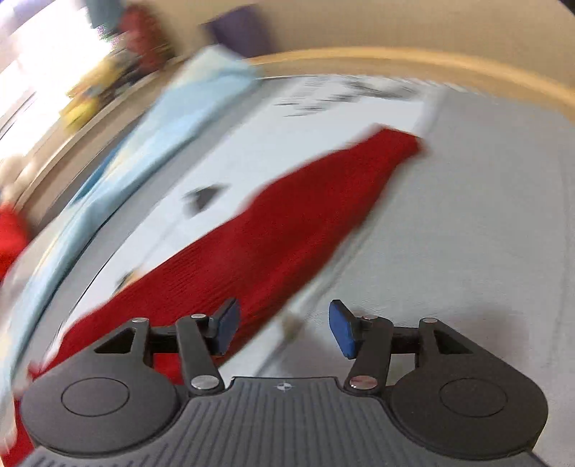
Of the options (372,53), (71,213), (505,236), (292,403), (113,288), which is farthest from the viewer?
(71,213)

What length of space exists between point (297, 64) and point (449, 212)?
483 mm

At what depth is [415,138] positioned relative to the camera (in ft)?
0.863

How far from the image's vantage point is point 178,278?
25.4cm

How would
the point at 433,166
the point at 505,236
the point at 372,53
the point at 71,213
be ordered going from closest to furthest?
the point at 505,236 → the point at 433,166 → the point at 372,53 → the point at 71,213

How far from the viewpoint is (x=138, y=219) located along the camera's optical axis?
398 millimetres

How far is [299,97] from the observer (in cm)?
44.8

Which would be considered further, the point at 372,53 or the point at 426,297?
the point at 372,53

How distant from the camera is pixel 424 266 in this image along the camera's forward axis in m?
0.190

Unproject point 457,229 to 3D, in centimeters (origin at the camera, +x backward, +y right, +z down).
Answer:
(-19.5, 14.6, -0.9)

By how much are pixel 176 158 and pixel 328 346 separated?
0.456 meters

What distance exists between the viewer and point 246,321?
206mm

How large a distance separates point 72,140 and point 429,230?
3.881ft

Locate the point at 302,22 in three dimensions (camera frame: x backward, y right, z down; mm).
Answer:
(-743, 63, -801)

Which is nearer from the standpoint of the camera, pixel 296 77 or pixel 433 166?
pixel 433 166

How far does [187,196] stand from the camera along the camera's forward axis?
14.92 inches

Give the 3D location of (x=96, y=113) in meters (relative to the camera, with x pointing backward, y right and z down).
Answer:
(-0.816, -0.780, -0.528)

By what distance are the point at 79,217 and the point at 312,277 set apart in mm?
484

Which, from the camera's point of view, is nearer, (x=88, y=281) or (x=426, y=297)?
(x=426, y=297)

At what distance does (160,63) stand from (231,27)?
35.5 centimetres

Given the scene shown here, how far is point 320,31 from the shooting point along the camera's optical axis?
74.1 cm

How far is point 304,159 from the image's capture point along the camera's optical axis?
32.5cm

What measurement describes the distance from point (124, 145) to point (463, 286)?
733 mm
